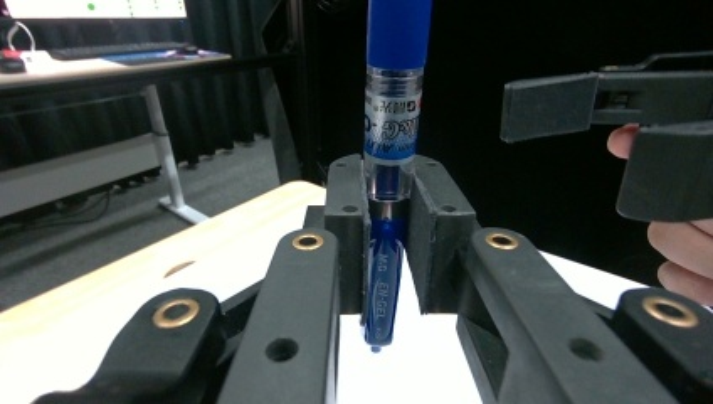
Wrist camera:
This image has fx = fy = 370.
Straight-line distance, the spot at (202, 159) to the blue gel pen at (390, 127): 247.1 centimeters.
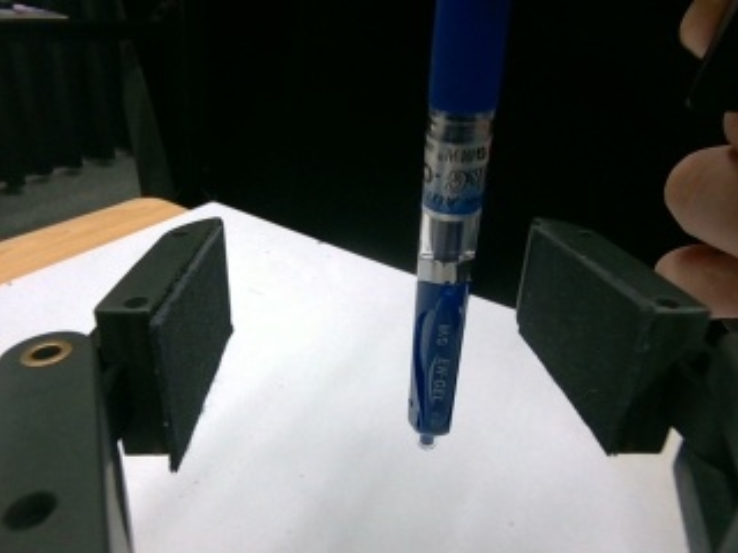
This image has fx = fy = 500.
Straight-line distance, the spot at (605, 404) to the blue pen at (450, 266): 3.8 centimeters.
